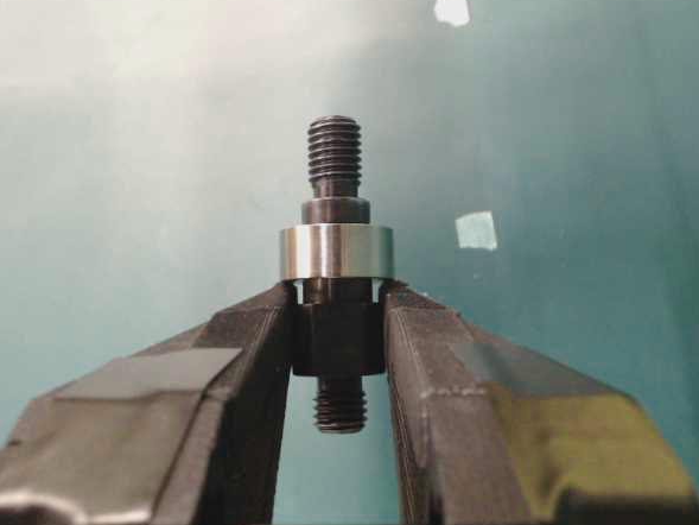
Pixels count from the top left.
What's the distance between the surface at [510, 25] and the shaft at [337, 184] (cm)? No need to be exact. 13 centimeters
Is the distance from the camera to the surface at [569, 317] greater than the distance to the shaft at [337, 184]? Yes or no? yes
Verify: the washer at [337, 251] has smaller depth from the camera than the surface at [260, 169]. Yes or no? yes
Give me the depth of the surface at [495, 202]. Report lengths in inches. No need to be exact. 9 inches
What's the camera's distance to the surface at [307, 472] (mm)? 217 millimeters
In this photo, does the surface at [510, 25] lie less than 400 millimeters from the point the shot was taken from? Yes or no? yes
